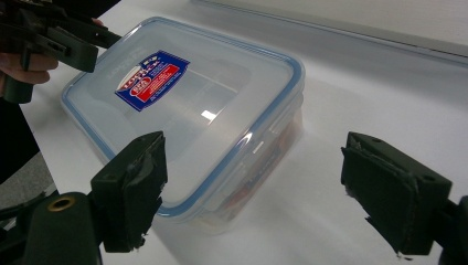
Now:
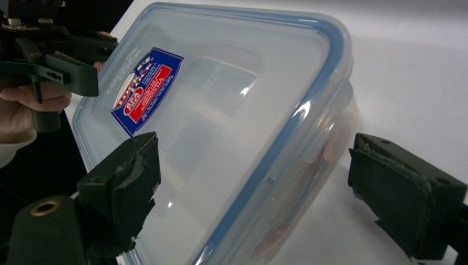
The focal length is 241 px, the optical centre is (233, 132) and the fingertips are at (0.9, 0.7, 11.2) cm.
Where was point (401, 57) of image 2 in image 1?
[331, 94]
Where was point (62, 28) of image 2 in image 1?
[62, 9]
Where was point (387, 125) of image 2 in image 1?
[318, 134]
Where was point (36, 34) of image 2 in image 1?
[40, 10]
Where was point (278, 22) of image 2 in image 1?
[262, 53]
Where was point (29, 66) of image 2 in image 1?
[29, 34]
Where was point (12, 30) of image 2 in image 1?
[20, 1]
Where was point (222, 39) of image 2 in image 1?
[221, 55]
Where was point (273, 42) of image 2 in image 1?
[258, 64]
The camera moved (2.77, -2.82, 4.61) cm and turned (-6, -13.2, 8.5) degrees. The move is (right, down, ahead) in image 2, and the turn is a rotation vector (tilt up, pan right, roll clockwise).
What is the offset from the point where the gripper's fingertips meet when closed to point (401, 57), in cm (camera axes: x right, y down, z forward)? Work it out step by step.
In image 1: (331, 94)
Lens distortion: small
Without the rotation = (331, 94) rotated by (6, 13.2, -8.5) degrees = (397, 39)
Disparity in y = 39 - 57 = -18 px
Pixels from centre = 39 - 132 = -93 px
Depth = (focal length * move down - pixels from centre * move ahead) / disparity = (241 * (-2.82) - (-93) * 4.61) / (-18) = (-679.62 - (-428.73)) / (-18) = -250.89 / (-18) = 13.9 cm
Right of the camera = (x - centre x) * depth / focal length = (401 - 233) * 13.9 / 241 = 9.7 cm
Down from the camera = (y - centre y) * depth / focal length = (57 - 132) * 13.9 / 241 = -4.3 cm
From the fingertips = (right, down, depth) - fingertips = (9.7, -4.3, 13.9) - (0.9, 0.7, 11.2) = (8.8, -5.0, 2.7) cm
Would the fingertips close on that exact spot? no
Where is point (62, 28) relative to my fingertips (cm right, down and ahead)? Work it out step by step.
In image 1: (62, 9)
Lens distortion: small
Without the rotation = (62, 9) rotated by (6, 13.2, -8.5) degrees = (113, 16)
Disparity in x = 113 - 62 = 51 px
Pixels from centre = 113 - 233 = -120 px
Depth = (focal length * move right - pixels from centre * move ahead) / disparity = (241 * 2.77 - (-120) * 4.61) / 51 = (667.57 - (-553.2)) / 51 = 1220.77 / 51 = 23.9 cm
Right of the camera ~ -17.2 cm
Down from the camera ~ -10.5 cm
From the fingertips = (right, down, depth) - fingertips = (-17.2, -10.5, 23.9) - (0.9, 0.7, 11.2) = (-18.1, -11.2, 12.7) cm
Would the fingertips close on that exact spot? no
